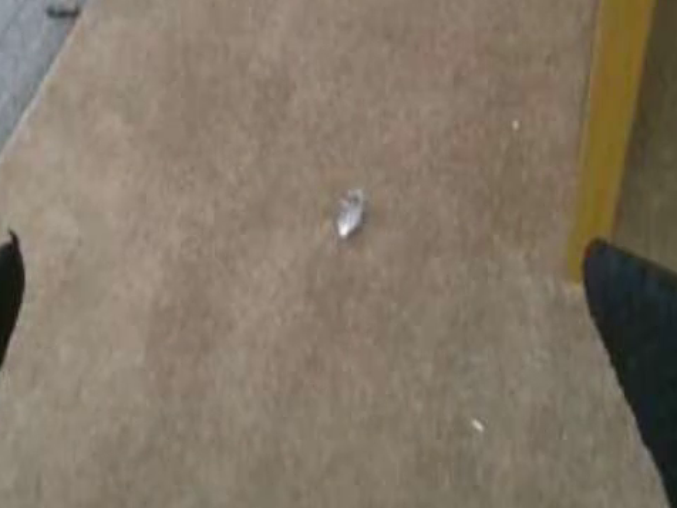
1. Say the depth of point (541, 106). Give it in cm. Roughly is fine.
61
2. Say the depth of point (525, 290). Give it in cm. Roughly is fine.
52
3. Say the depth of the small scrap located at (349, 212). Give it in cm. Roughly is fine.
58
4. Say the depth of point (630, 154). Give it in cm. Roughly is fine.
57
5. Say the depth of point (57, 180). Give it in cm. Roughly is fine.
66
